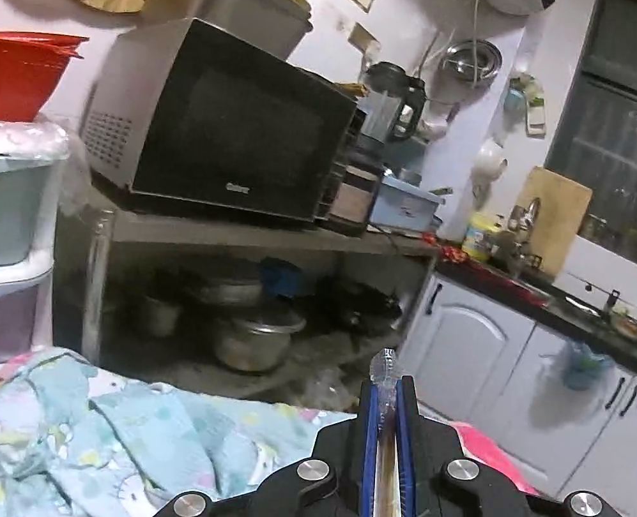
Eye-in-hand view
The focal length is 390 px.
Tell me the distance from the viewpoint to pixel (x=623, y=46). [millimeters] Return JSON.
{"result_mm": 1452}
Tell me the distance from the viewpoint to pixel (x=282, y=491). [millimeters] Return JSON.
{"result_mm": 66}
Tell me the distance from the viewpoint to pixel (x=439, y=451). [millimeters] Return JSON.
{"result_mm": 78}
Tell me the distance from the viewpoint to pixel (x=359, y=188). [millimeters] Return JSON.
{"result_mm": 911}
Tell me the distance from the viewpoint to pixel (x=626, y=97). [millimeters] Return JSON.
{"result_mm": 1480}
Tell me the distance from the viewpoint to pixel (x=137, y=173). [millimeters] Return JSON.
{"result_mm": 491}
